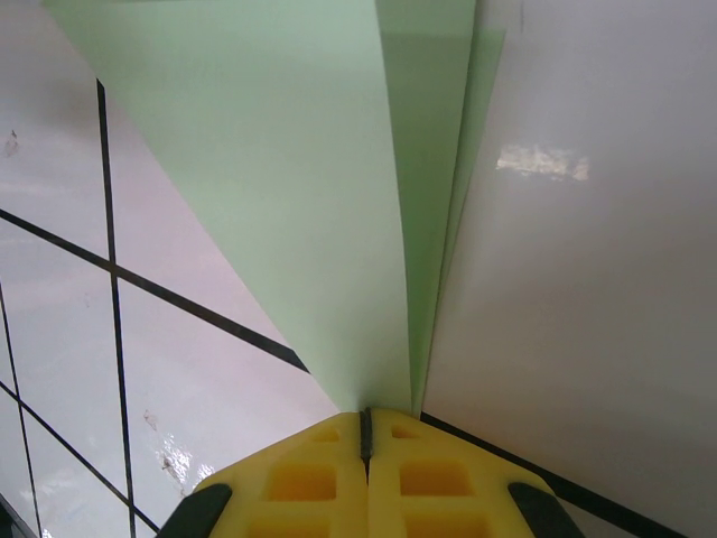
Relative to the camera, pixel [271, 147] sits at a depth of 89 millimeters.
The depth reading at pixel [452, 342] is 80 millimeters.
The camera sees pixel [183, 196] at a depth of 112 millimeters.
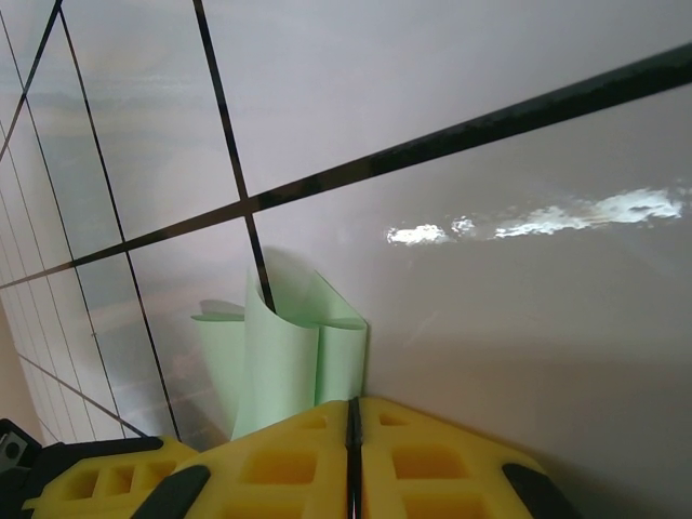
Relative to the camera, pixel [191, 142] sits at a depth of 120 millimeters.
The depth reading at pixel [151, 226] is 154 millimeters.
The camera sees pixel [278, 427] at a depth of 76 millimeters.
